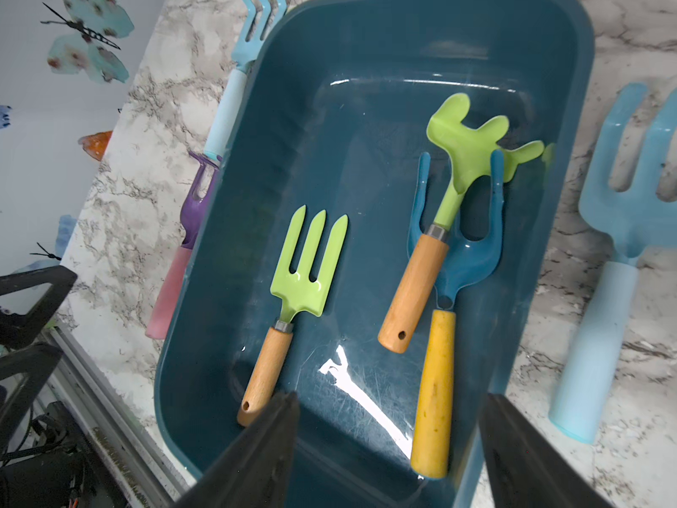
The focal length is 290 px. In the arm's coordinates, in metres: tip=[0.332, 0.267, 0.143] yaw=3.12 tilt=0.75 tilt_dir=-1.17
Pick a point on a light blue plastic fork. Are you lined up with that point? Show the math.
Light blue plastic fork: pixel (642, 221)
Where the gripper would land if lowered vertically: (439, 365)
Error right in the image ≈ 0.127 m
Error up in the image ≈ 0.085 m
Image right, in the arm's axes = (cos(yaw), sin(yaw)) = (cos(3.12), sin(3.12)) = (-1.000, 0.022)
Image up, in the arm's axes = (-sin(yaw), cos(yaw)) = (-0.022, -1.000)
Move = error right · image right + error up · image up = 0.127 · (-1.000, 0.022) + 0.085 · (-0.022, -1.000) = (-0.129, -0.082) m
New position = tip + move = (0.332, 0.267) + (-0.129, -0.082) = (0.203, 0.185) m
Length of the move = √((-0.129)² + (-0.082)²) = 0.153 m
Lined up (within 0.02 m)? 0.153 ≥ 0.02, so no
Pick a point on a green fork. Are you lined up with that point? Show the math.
Green fork: pixel (304, 295)
Where the gripper would land if lowered vertically: (439, 365)
Error right in the image ≈ -0.125 m
Error up in the image ≈ 0.047 m
Image right, in the arm's axes = (cos(yaw), sin(yaw)) = (cos(3.12), sin(3.12)) = (-1.000, 0.022)
Image up, in the arm's axes = (-sin(yaw), cos(yaw)) = (-0.022, -1.000)
Move = error right · image right + error up · image up = -0.125 · (-1.000, 0.022) + 0.047 · (-0.022, -1.000) = (0.124, -0.050) m
New position = tip + move = (0.332, 0.267) + (0.124, -0.050) = (0.456, 0.217) m
Length of the move = √(0.124² + (-0.050)²) = 0.134 m
Lined up (within 0.02 m)? 0.134 ≥ 0.02, so no
